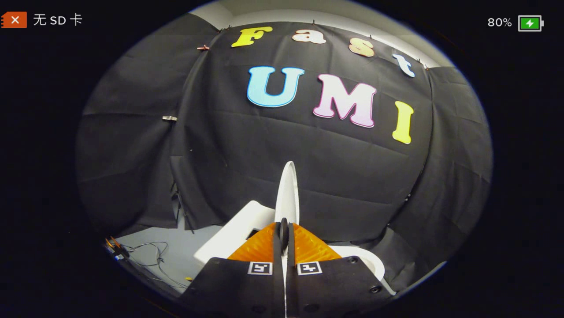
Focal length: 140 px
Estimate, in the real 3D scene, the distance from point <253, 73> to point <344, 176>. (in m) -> 0.90 metres
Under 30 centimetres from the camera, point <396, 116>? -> no
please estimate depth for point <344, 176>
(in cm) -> 77 centimetres
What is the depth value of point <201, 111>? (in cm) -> 78 centimetres
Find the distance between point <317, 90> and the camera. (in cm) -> 70 centimetres
